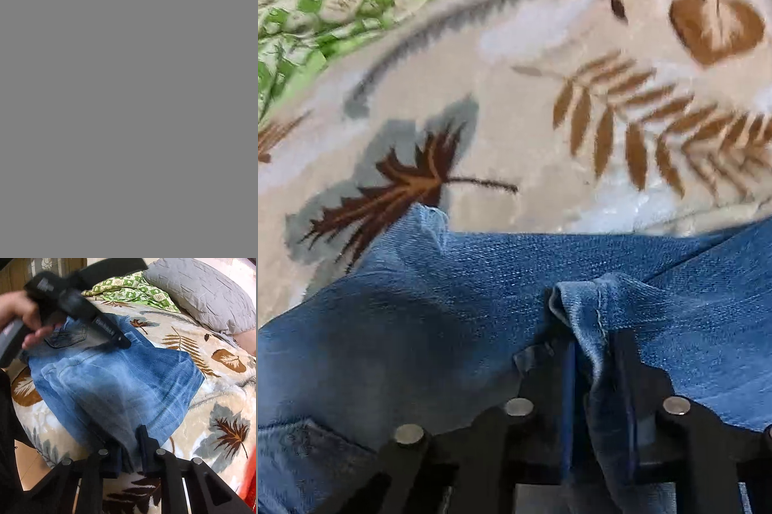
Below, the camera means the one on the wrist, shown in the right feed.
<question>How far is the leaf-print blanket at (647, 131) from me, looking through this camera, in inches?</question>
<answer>7.4 inches.</answer>
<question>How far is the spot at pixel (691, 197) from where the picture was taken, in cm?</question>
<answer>The spot at pixel (691, 197) sits about 16.4 centimeters away.</answer>
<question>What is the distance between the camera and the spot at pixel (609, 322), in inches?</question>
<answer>4.3 inches from the camera.</answer>
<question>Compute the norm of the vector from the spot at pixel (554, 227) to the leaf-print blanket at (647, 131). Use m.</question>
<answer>About 0.086 meters apart.</answer>
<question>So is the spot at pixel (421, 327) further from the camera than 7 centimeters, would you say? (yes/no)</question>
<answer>Yes.</answer>
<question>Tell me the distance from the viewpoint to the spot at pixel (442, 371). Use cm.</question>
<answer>The camera is 11.6 centimeters from the spot at pixel (442, 371).</answer>
